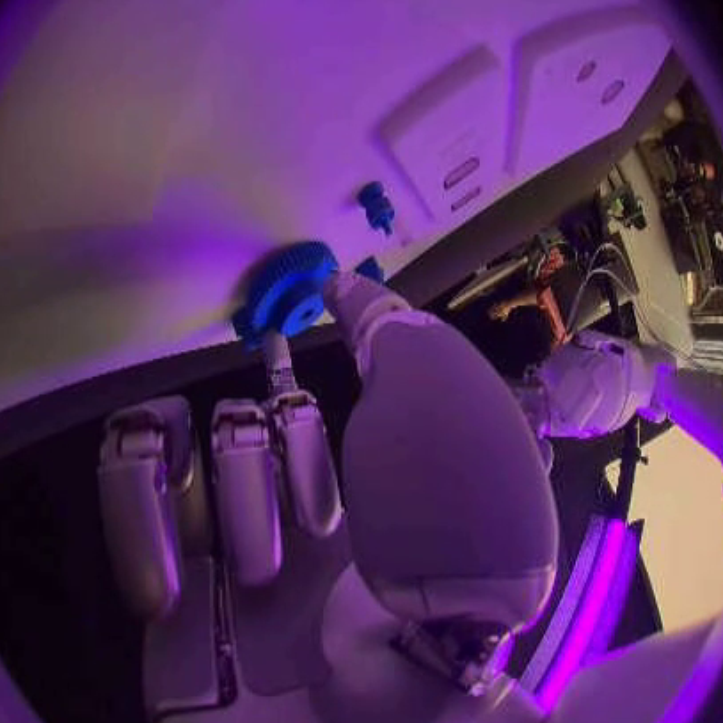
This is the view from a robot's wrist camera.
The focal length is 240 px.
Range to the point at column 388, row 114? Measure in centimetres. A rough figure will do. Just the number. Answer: 7
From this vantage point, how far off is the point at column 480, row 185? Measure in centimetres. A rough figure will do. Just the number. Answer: 14
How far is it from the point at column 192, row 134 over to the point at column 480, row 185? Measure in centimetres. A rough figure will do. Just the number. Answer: 17
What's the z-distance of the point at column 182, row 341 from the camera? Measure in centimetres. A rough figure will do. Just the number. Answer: 13
